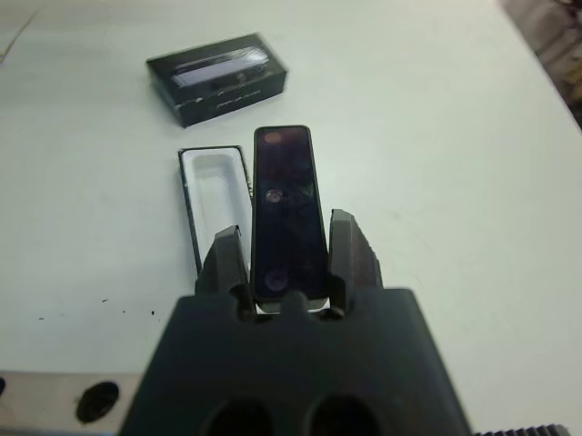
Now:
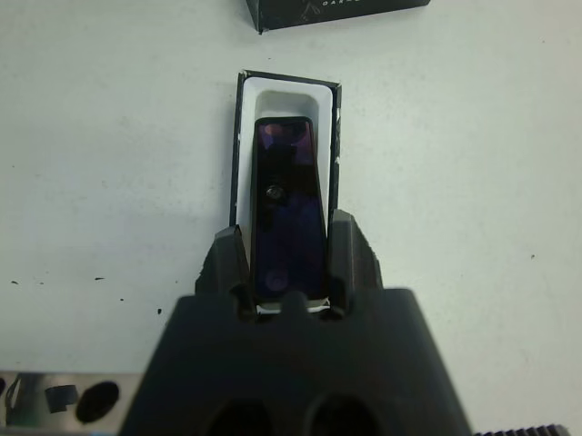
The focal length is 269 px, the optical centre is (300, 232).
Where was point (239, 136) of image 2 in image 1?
[187, 185]
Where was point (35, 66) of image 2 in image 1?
[32, 174]
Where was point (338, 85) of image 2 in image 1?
[241, 146]
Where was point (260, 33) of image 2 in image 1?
[185, 128]
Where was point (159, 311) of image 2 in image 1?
[153, 312]
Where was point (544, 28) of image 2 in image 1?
[362, 87]
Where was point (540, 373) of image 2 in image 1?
[436, 293]
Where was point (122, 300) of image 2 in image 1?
[125, 311]
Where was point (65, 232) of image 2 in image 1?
[71, 277]
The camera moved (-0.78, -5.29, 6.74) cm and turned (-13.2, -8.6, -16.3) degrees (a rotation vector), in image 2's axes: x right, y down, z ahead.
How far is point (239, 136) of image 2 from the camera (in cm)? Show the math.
Match in image 1: (187, 185)
Lens distortion: small
Without the rotation = (187, 185) rotated by (13.2, 8.6, 16.3) degrees = (251, 96)
Parallax in y = 96 - 136 = -40 px
Pixels from centre = 96 - 232 = -136 px
Depth = (focal length · move down - pixels from centre · move ahead) / parallax = (269 · (-5.29) - (-136) · 6.74) / (-40) = (-1423.01 - (-916.64)) / (-40) = -506.37 / (-40) = 12.7 cm
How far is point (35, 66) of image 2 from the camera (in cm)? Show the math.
Match in image 1: (32, 174)
Lens distortion: too large to triangulate
Depth ≈ 12.8 cm
